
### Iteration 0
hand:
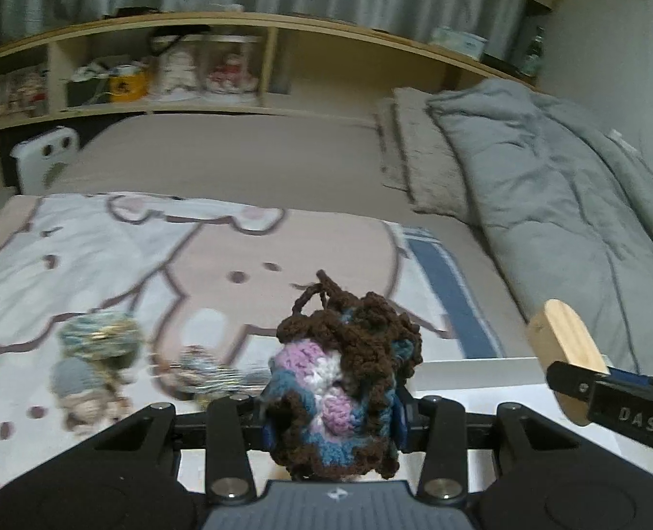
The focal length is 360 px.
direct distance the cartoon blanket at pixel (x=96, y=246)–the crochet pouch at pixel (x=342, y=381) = 47.0 cm

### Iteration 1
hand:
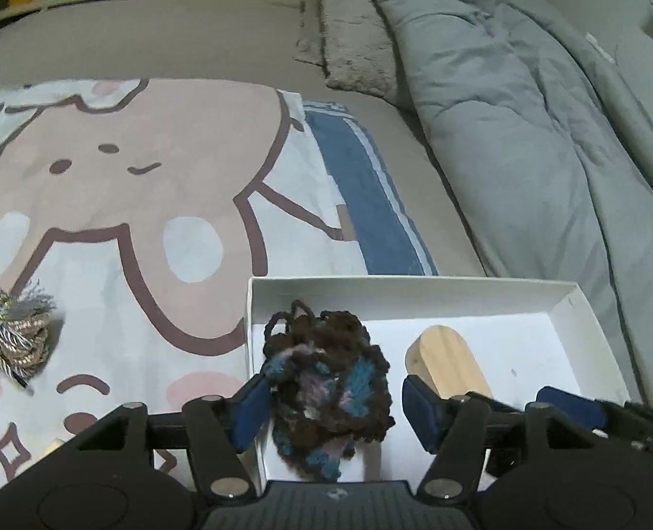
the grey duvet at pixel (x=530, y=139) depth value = 39.6 cm
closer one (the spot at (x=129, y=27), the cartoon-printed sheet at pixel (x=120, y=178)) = the cartoon-printed sheet at pixel (x=120, y=178)

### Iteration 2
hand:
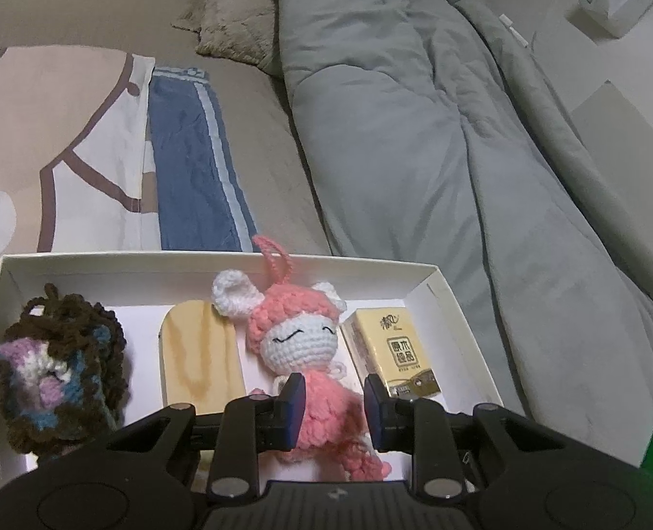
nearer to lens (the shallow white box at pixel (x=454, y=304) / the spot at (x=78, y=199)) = the spot at (x=78, y=199)
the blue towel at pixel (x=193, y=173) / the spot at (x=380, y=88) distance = 24.5 cm
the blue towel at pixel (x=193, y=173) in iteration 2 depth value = 28.5 cm
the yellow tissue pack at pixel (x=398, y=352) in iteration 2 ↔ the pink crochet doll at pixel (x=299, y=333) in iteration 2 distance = 8.9 cm
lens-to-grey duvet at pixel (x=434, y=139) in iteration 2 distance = 36.5 cm
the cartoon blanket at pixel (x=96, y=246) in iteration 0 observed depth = 44.2 cm
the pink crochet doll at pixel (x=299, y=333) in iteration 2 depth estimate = 19.3 cm
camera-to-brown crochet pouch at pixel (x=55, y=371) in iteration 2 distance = 10.9 cm
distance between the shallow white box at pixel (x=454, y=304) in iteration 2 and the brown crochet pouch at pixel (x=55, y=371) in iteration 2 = 27.7 cm
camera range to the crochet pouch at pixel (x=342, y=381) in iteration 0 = 12.1 cm
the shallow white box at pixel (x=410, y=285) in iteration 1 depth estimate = 23.8 cm
